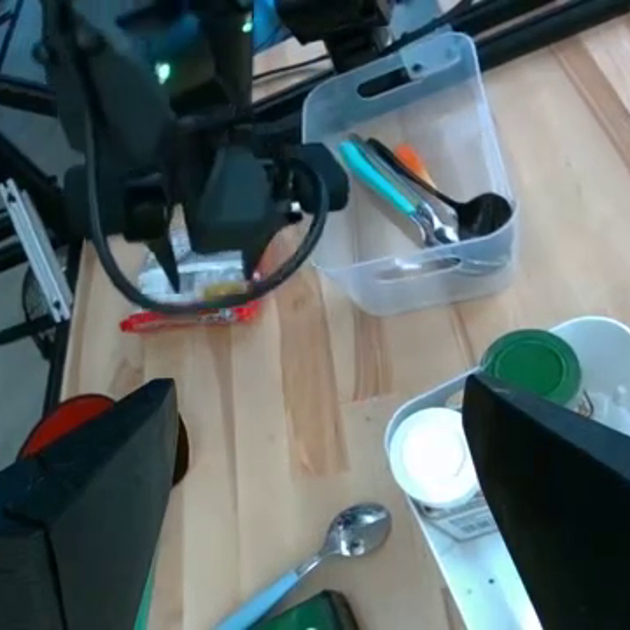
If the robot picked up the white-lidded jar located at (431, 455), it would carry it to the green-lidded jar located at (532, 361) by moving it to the right in the frame.
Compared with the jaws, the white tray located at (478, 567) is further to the right in the image.
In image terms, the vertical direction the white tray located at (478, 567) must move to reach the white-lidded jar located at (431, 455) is up.
